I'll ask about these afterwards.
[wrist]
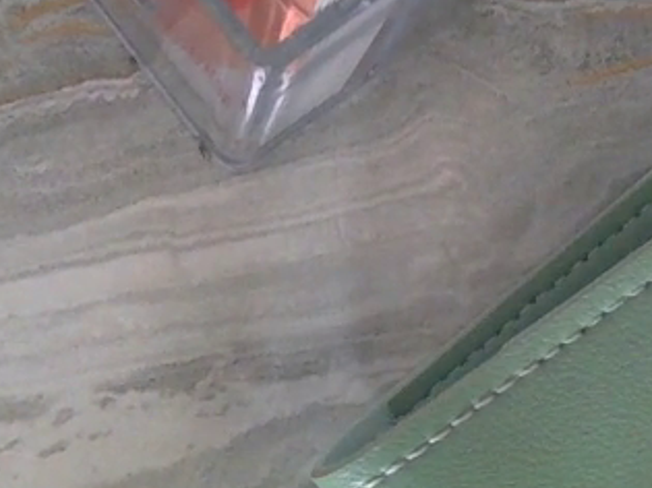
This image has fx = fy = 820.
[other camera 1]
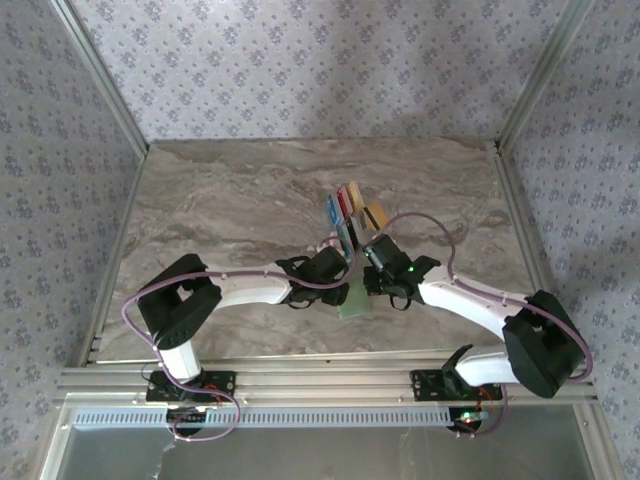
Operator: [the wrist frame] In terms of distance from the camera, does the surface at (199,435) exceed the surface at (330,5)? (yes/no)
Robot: yes
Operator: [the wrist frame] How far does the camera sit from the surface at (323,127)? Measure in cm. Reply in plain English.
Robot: 10.7 cm, roughly.
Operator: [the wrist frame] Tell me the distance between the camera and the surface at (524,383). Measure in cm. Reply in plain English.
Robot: The camera is 8.6 cm from the surface at (524,383).
